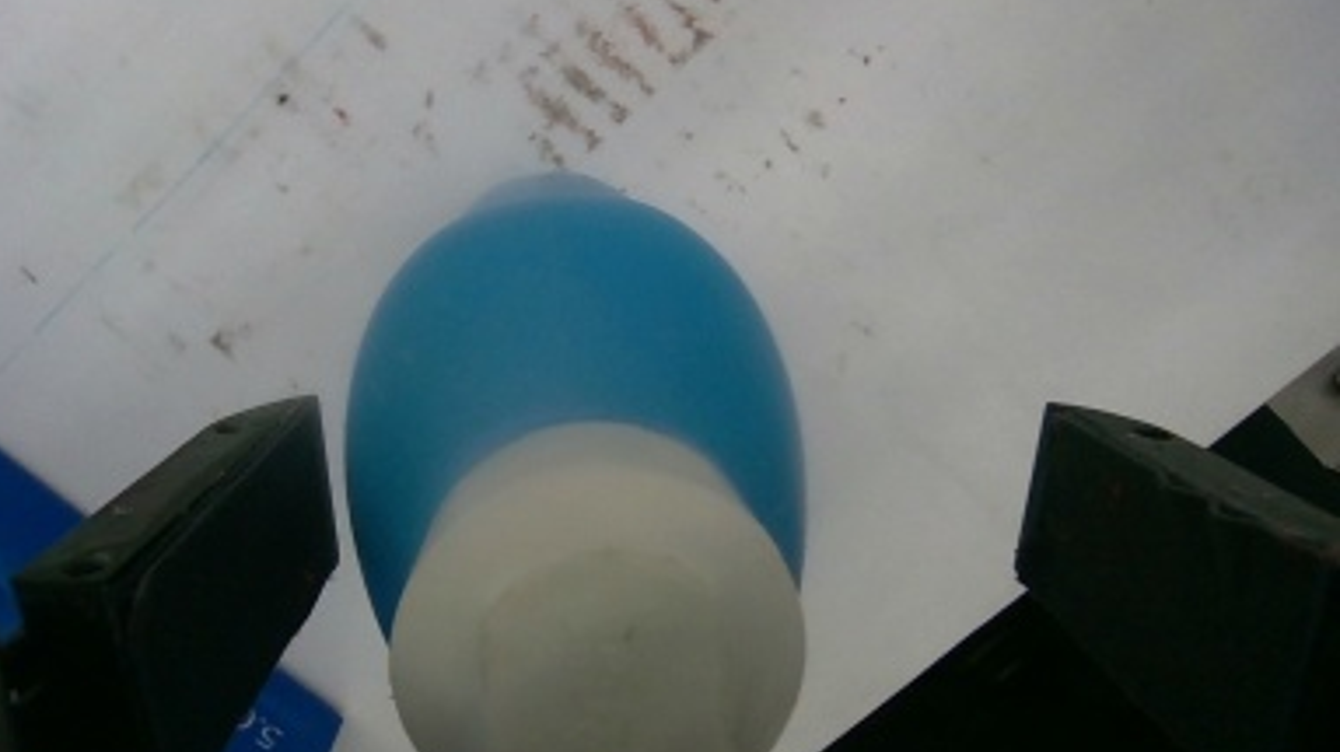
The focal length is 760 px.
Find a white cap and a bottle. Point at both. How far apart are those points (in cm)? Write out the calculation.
White cap: at (600, 624), depth ~ 4.8 cm
Bottle: at (575, 470), depth ~ 5.9 cm
Offset across the image ~ 0.9 cm
Depth offset = 5.9 - 4.8 = 1.1 cm
Distance = sqrt(offset across the image**2 + depth offset**2) = sqrt(0.9**2 + 1.1**2) = 1.4 cm
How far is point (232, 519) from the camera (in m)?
0.074
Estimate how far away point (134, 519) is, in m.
0.068
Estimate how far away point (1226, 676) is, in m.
0.066
